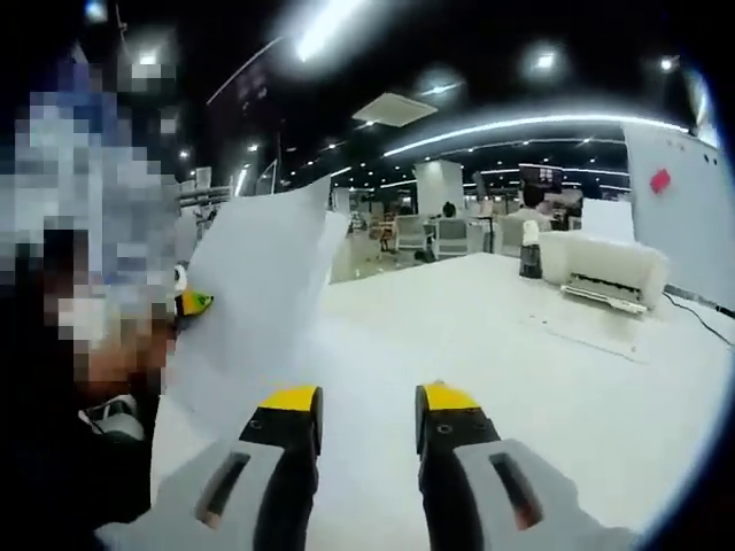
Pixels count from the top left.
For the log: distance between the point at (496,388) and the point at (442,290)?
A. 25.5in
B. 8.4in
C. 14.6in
C.
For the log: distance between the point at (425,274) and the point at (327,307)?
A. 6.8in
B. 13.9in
B.
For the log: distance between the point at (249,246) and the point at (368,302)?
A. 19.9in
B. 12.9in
B.
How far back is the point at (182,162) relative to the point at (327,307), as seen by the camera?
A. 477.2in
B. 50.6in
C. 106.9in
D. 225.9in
C.
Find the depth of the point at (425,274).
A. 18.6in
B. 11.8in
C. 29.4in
C.
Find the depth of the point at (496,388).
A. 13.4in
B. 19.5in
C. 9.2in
C.
